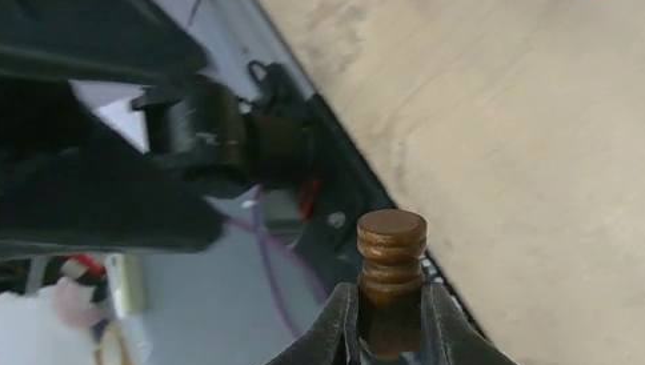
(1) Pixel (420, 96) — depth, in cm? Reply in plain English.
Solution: Pixel (420, 96) appears at a camera distance of 44.1 cm.
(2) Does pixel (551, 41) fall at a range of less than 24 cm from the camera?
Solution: no
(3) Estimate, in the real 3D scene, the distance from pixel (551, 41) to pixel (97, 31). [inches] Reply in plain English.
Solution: The distance from pixel (551, 41) to pixel (97, 31) is 11.5 in.
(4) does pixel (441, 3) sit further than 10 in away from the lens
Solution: yes
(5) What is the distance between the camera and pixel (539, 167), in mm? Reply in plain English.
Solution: The distance from the camera to pixel (539, 167) is 353 mm.
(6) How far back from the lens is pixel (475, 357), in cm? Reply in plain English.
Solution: The z-distance from the camera to pixel (475, 357) is 8.9 cm.
